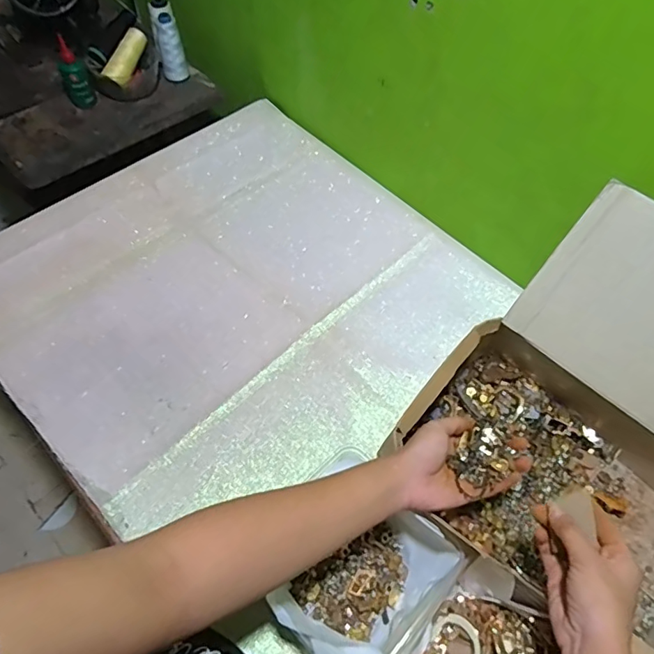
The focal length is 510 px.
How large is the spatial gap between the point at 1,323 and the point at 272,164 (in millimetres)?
466

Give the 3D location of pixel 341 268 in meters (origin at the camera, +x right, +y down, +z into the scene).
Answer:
(0.021, -0.087, 0.748)

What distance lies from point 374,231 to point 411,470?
0.44m

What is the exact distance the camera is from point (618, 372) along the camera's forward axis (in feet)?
1.75

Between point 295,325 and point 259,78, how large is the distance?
53.2cm

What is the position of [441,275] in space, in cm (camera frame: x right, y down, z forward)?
(17.1, -7.6, 74.7)

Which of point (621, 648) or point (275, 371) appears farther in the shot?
point (275, 371)

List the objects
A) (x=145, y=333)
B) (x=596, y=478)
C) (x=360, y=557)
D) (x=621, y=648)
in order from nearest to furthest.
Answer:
1. (x=621, y=648)
2. (x=360, y=557)
3. (x=596, y=478)
4. (x=145, y=333)

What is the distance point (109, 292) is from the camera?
2.342ft

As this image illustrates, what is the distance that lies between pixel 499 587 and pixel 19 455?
1267 mm

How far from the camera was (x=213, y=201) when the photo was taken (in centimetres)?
81.4

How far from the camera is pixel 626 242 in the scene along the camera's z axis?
52.9cm

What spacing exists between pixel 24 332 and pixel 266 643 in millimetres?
483

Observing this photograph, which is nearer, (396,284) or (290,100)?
(396,284)

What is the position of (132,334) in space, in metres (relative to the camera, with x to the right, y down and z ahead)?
(-0.259, 0.009, 0.684)

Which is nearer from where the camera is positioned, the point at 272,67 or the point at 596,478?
the point at 596,478

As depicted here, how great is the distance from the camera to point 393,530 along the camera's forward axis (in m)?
0.55

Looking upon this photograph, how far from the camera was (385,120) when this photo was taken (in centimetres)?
76.2

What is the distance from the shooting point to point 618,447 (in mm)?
581

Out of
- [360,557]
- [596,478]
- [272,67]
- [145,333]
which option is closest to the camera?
[360,557]

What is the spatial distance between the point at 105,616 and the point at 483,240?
0.66 metres

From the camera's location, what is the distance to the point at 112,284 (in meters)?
0.72

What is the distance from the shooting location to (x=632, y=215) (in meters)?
0.52
